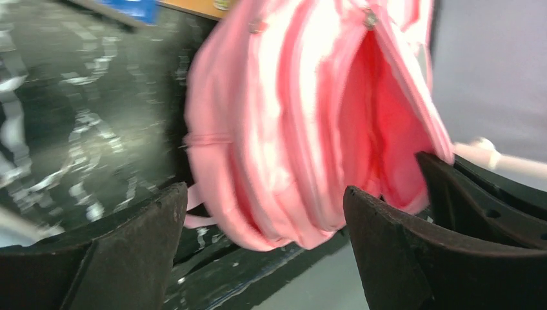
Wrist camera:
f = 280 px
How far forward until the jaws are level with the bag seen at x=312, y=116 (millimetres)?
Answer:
I'd say 79 millimetres.
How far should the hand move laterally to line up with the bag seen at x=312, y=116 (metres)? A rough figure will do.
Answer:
For the bag seen at x=312, y=116: 0.04 metres right.
